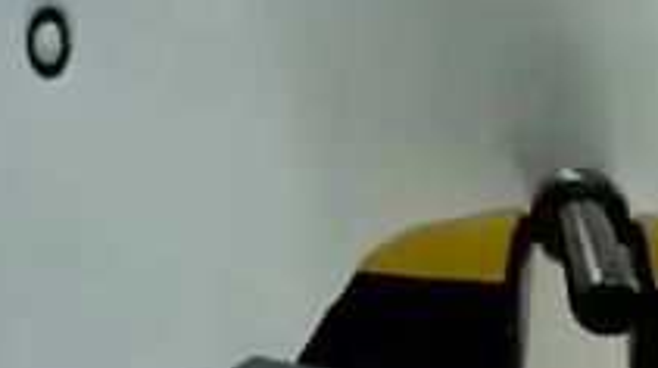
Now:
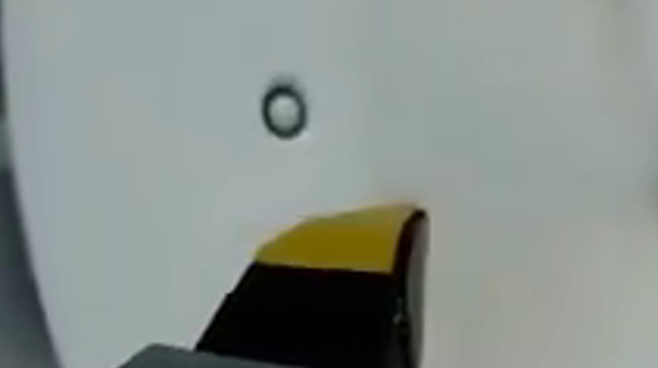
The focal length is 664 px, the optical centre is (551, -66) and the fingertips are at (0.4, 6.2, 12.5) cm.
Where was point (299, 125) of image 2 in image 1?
[62, 58]
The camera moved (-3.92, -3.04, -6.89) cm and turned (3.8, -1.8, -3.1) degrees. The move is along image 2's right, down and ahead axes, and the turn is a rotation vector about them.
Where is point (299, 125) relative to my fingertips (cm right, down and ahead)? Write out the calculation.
Same point in image 1: (62, 58)
Lens distortion: too large to triangulate
Depth by eye ≈ 20.8 cm
Right of the camera ≈ -8.6 cm
Down from the camera ≈ 6.5 cm
Offset = (right, down, depth) - fingertips = (-8.6, 6.5, 20.8) - (0.4, 6.2, 12.5) = (-9.0, 0.3, 8.3) cm
If I closed now, would that point be between the fingertips? no
